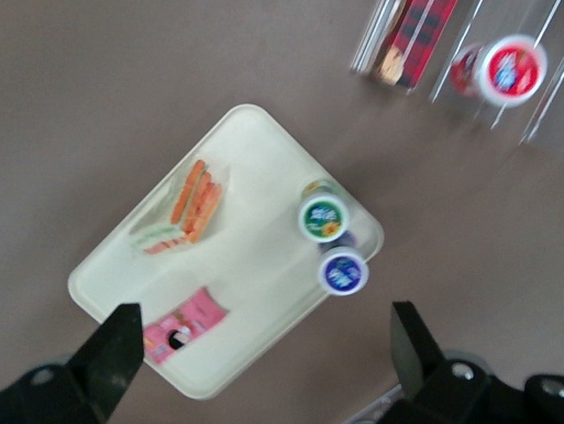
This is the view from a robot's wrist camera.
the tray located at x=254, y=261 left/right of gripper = left
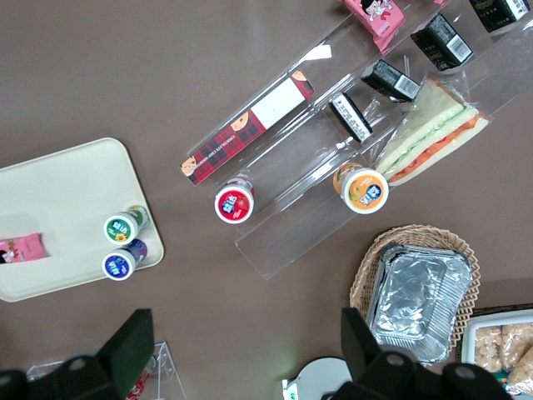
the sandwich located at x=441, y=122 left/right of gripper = right
